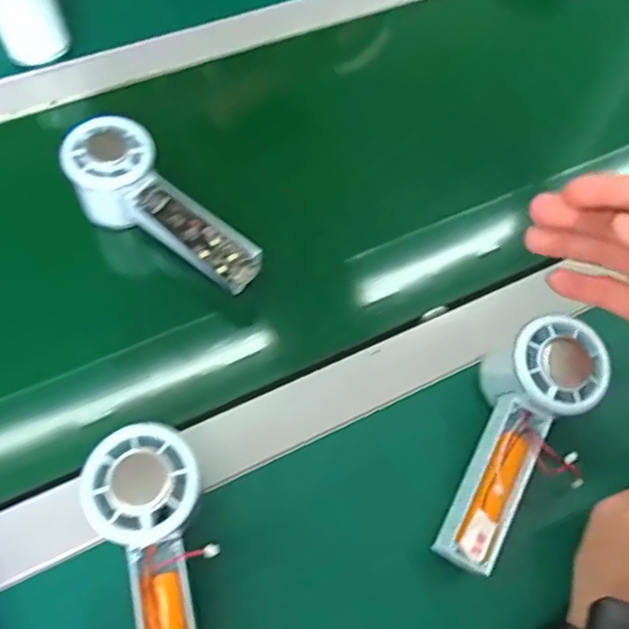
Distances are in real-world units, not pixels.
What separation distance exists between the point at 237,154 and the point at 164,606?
2.772ft

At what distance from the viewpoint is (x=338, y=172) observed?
1.07m

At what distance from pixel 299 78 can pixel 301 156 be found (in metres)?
0.13

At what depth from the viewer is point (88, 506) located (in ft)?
0.98

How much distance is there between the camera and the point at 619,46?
3.388ft

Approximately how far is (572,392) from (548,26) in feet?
2.95

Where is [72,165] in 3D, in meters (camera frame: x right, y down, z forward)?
(-0.161, -0.099, 0.412)

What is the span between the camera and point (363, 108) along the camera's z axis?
1051mm

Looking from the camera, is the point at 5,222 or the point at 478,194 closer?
the point at 5,222

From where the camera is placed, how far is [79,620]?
332 mm

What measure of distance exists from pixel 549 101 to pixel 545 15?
0.14 m

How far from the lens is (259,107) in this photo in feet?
3.38

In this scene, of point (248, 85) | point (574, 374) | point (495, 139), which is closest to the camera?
point (574, 374)

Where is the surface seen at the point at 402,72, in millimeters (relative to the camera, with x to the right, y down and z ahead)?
(149, -411, 1046)

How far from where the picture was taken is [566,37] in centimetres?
104.1

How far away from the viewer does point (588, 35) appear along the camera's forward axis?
1.03 meters

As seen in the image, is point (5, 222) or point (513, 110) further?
point (513, 110)

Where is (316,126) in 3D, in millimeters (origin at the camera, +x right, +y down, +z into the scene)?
(3, -321, 1052)

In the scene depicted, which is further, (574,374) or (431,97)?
(431,97)

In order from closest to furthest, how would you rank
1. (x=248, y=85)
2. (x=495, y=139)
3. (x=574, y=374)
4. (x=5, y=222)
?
(x=574, y=374)
(x=5, y=222)
(x=248, y=85)
(x=495, y=139)

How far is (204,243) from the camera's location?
0.41 metres

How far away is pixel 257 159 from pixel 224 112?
0.09m

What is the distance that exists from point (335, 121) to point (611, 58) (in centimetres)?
48.1
